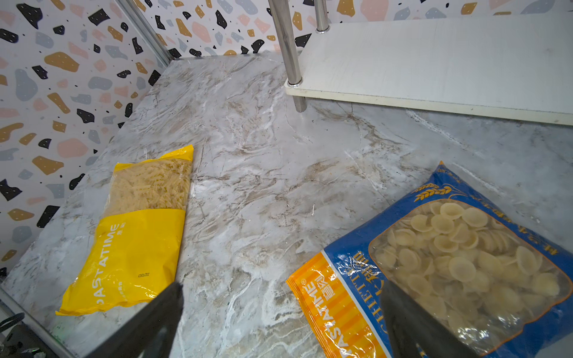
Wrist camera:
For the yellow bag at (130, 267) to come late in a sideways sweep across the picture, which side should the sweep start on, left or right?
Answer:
right
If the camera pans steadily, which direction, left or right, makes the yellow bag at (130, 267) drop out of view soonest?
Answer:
right
